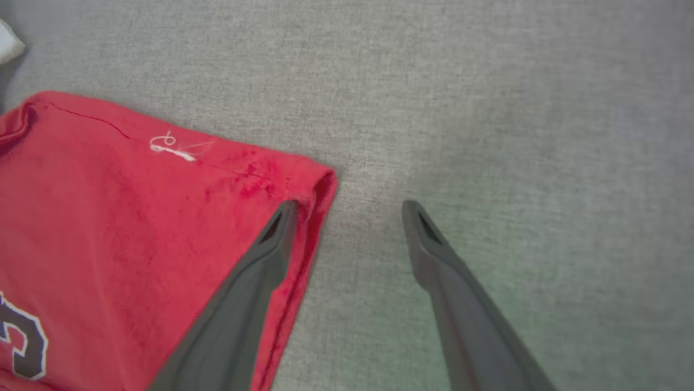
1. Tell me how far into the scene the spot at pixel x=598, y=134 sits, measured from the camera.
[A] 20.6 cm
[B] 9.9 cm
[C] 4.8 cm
B
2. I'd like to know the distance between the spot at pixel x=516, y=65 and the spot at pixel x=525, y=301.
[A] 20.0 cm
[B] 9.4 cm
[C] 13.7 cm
B
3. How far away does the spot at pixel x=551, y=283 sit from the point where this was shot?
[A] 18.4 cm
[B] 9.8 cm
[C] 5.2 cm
B
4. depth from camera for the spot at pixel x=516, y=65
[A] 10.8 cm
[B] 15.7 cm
A
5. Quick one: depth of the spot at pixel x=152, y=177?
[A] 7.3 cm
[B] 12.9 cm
B
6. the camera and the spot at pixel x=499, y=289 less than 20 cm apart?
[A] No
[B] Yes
B
